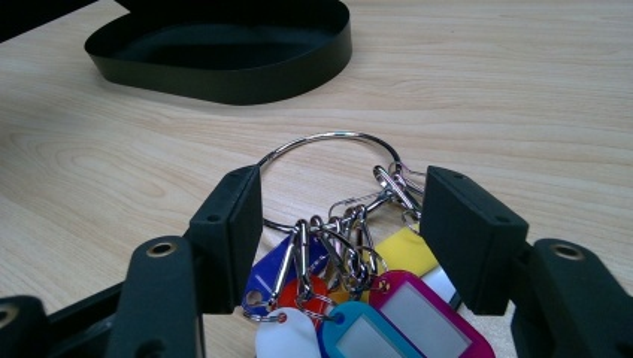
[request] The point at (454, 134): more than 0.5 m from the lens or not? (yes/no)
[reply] no
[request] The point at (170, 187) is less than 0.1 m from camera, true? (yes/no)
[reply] no
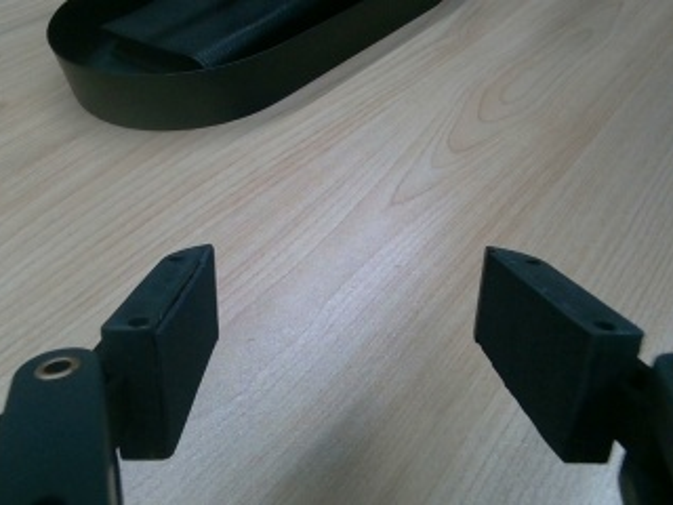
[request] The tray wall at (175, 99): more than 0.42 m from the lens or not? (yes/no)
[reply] no
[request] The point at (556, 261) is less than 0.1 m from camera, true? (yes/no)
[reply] no
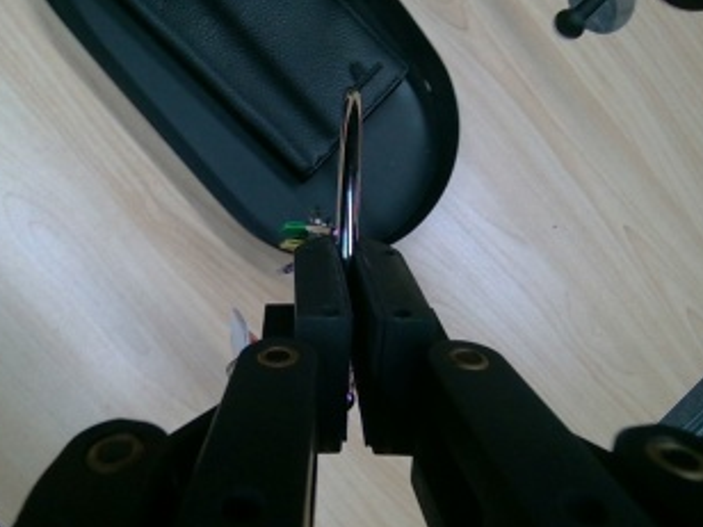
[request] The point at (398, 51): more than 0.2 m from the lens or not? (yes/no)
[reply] yes
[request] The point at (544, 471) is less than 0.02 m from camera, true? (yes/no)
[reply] no
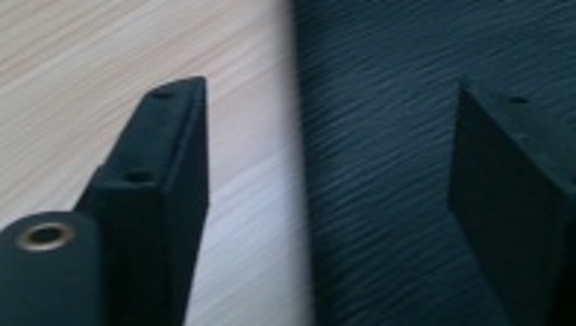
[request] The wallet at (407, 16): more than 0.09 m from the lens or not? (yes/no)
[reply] yes
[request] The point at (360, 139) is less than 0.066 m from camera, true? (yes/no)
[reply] no
